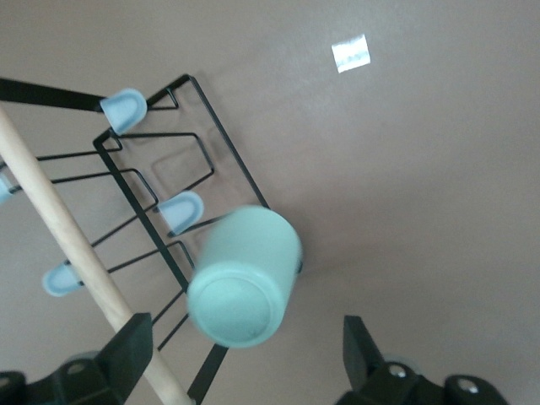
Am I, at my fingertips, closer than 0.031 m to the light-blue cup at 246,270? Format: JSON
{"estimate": false}
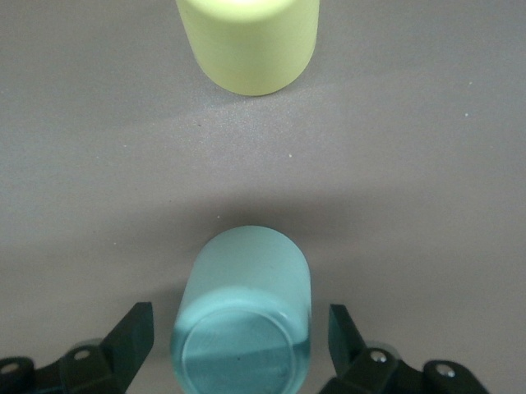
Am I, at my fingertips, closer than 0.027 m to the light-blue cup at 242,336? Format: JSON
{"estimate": false}
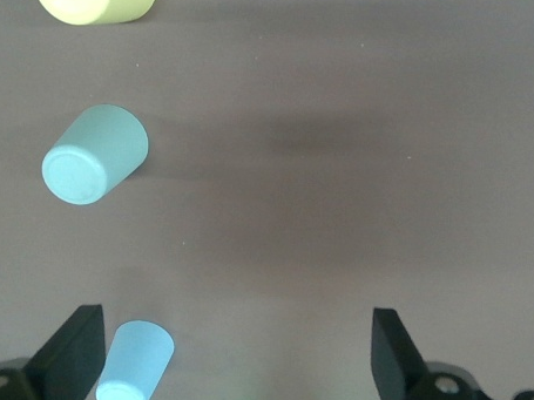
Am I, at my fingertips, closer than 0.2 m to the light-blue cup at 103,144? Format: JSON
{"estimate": false}
